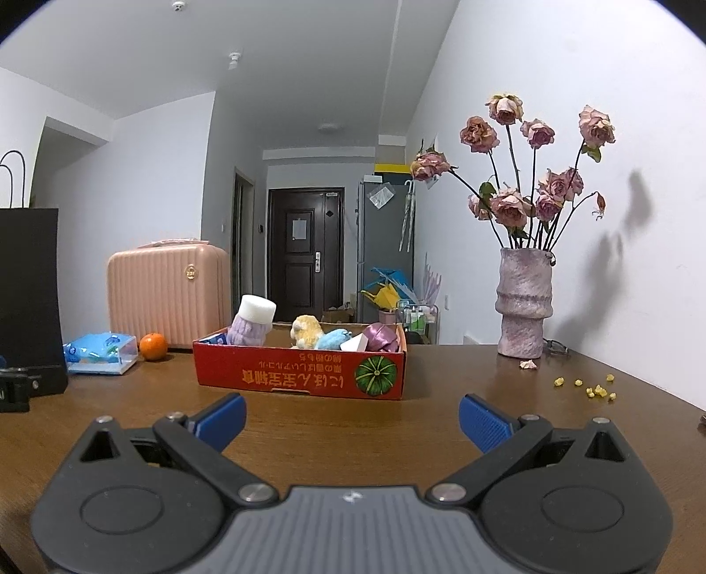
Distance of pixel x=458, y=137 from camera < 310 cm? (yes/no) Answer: yes
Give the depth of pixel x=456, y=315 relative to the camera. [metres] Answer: 1.827 m
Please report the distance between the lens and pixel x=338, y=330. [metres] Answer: 0.564 m
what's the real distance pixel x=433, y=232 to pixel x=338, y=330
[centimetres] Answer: 205.0 cm
